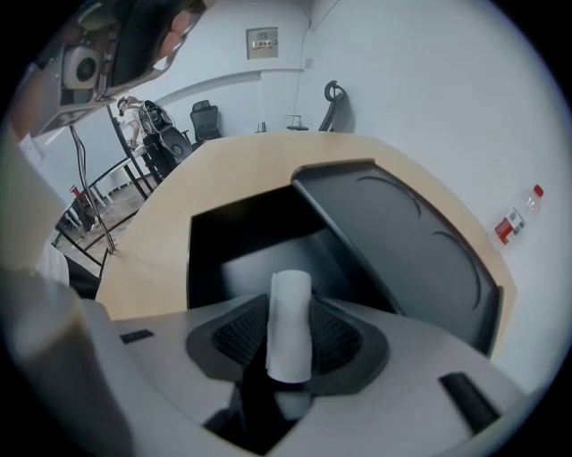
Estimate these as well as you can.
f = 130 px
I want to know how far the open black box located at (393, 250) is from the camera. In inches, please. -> 3.5 inches
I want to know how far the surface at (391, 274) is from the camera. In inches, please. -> 3.0 inches
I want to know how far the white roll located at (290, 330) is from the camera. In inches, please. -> 3.3 inches
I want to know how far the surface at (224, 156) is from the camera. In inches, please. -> 16.3 inches
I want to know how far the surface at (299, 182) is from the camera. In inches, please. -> 5.7 inches
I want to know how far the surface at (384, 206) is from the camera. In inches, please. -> 4.7 inches
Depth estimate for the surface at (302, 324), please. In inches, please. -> 3.5 inches
